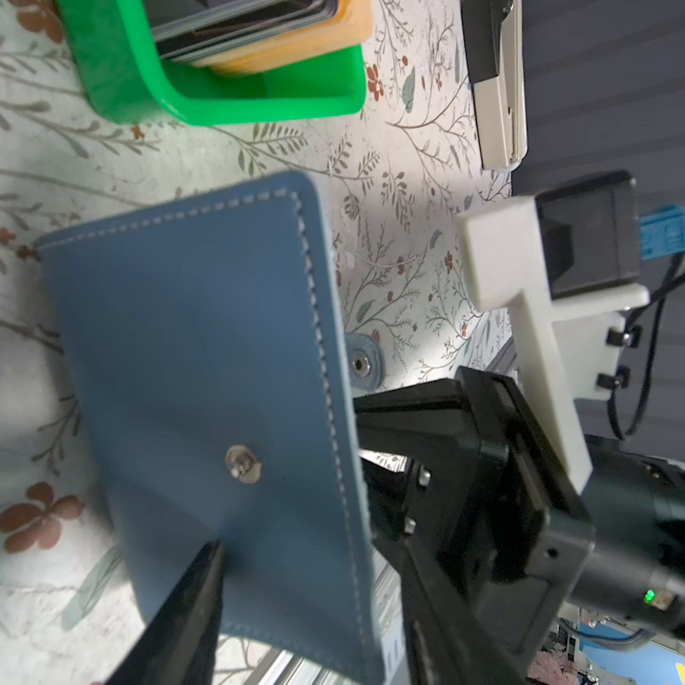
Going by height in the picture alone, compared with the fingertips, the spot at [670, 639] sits lower.
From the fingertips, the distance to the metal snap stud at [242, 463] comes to 0.033 m.
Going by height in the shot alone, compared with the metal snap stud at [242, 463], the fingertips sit lower.
